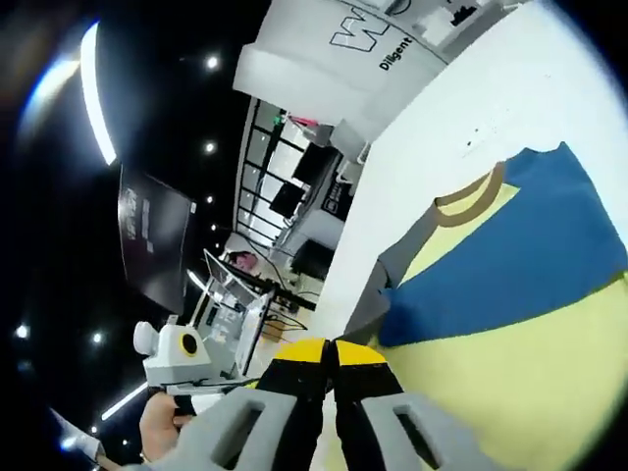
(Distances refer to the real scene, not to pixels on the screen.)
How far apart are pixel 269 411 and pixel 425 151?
0.51 meters

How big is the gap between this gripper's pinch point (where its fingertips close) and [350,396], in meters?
0.07

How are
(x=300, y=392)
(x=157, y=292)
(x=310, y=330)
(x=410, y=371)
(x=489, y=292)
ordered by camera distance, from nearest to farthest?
(x=300, y=392), (x=489, y=292), (x=410, y=371), (x=310, y=330), (x=157, y=292)

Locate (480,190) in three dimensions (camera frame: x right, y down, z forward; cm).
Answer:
(19.6, -7.0, 20.4)

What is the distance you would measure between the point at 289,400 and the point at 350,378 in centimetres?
2.8

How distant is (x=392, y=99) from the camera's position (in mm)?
758

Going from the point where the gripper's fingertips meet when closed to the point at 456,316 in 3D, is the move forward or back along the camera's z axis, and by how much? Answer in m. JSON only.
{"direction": "forward", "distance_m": 0.044}

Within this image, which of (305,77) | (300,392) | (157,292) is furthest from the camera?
(305,77)

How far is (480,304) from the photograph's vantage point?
152 mm

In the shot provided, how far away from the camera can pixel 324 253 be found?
2.61 meters

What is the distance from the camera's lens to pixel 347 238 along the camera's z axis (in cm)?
60.2

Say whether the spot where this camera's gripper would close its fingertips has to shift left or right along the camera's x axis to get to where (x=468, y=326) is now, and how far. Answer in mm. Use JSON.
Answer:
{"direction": "right", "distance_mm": 124}

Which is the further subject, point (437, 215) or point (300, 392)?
point (437, 215)

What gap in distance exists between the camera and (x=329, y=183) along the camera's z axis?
7.279 feet

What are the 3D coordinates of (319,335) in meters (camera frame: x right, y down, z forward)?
(-0.017, 0.208, 0.450)

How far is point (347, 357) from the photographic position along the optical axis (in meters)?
0.09

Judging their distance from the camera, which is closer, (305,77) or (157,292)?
(157,292)

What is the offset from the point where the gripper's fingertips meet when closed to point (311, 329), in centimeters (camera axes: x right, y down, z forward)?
(-5.1, 16.5, 38.4)

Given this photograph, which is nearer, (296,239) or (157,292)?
(157,292)

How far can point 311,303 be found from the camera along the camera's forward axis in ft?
2.75

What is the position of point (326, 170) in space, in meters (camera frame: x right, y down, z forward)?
(-0.006, -0.959, 2.514)

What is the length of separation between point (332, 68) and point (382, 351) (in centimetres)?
259.5

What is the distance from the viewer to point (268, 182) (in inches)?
172.70

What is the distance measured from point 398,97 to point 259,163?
3.87 metres

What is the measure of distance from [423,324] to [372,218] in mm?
341

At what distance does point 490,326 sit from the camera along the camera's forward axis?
13.1cm

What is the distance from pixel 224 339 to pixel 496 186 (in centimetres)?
569.3
